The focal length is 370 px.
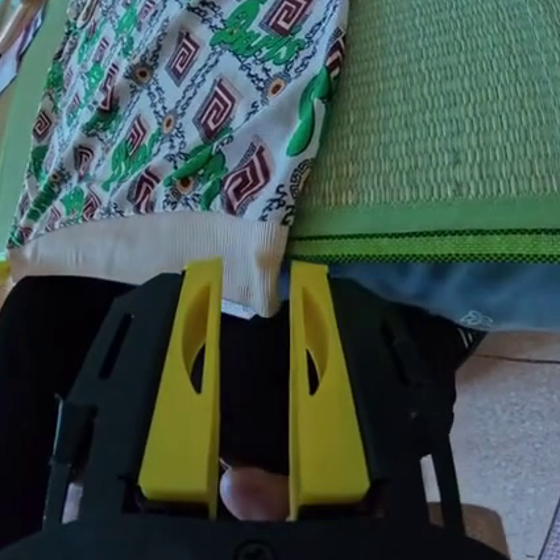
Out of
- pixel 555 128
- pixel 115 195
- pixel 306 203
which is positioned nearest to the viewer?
pixel 555 128

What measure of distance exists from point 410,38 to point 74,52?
2.306ft

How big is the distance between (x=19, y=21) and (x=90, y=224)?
113.0 centimetres

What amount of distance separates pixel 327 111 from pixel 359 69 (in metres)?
0.040

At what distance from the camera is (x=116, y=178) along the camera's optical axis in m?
0.420

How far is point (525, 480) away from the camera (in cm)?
71.1

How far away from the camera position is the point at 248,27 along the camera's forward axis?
307 millimetres

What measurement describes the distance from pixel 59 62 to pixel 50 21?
359 mm

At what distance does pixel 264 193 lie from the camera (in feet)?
0.874

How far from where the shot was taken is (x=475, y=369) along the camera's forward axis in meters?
0.810

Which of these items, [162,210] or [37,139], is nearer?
[162,210]

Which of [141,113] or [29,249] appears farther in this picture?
[29,249]

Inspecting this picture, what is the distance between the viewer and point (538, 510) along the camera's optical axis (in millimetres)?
679

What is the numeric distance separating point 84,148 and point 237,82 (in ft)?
1.039

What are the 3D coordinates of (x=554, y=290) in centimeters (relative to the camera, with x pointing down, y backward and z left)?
(0.7, -19.6, -17.1)

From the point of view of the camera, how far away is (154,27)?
0.417 meters

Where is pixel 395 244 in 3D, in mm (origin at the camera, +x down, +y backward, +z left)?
(-22, -225, -73)

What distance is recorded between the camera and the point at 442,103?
212 millimetres

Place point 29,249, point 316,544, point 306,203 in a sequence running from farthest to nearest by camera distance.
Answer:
point 29,249 > point 306,203 > point 316,544

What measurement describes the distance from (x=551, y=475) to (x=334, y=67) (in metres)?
0.967

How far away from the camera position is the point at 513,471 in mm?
730

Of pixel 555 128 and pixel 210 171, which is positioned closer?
pixel 555 128

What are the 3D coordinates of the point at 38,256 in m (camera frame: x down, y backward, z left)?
(-0.040, -0.546, 0.409)
